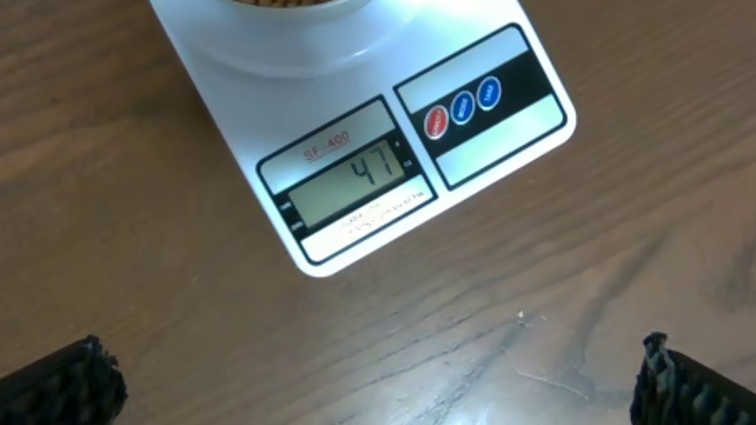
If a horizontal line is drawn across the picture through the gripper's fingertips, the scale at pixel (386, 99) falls above it.
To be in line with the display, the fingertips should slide 0.5 centimeters to the left.
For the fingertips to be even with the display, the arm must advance 15.9 centimeters.
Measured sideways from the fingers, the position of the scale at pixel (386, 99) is 0.2 centimeters to the right.
